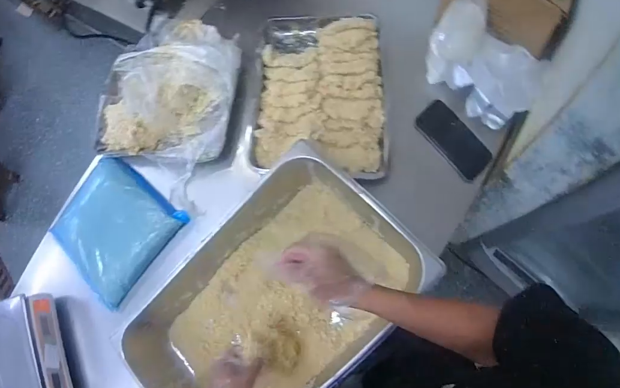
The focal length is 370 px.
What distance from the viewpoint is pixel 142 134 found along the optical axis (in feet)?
2.46

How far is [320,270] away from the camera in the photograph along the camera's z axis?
48.7 centimetres

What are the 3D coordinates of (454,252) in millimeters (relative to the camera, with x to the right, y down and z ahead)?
(586, 231, 1390)

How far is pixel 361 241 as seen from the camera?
0.67 meters

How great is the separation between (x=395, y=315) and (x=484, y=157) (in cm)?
37.6

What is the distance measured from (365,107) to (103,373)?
824mm

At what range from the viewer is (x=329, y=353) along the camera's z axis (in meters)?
0.62

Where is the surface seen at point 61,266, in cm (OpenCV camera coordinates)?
(-58.7, 18.4, 73.0)

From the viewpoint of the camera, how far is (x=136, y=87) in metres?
0.74

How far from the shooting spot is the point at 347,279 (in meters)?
0.48

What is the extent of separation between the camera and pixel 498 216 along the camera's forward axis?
856 millimetres

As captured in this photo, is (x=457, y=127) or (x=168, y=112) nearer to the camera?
(x=457, y=127)

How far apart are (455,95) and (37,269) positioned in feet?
3.49

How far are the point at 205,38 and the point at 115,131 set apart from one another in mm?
316

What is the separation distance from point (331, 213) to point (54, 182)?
1.74 m

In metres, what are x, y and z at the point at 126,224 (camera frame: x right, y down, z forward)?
(-0.394, 0.068, 0.731)

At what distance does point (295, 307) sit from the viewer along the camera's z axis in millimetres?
660

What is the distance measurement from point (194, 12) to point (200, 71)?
25.8cm

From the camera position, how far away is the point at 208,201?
765 millimetres
